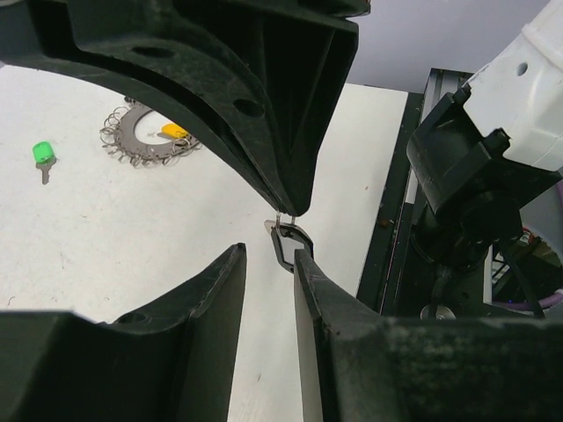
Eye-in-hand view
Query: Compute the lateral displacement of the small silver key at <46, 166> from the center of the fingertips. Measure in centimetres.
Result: left by 30.5 centimetres
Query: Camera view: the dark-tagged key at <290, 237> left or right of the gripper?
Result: right
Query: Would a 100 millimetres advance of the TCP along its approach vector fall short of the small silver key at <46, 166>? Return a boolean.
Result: true
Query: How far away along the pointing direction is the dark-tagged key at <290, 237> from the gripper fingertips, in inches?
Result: 0.6 inches
